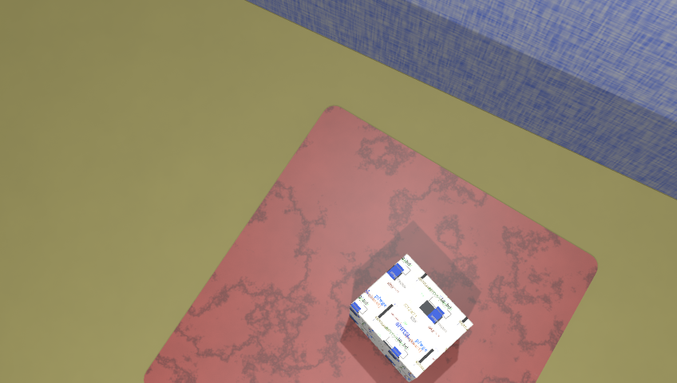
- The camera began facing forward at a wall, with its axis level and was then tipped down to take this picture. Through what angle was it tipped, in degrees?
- 74°.
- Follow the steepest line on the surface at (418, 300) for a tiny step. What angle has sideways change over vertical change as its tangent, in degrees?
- 90°.
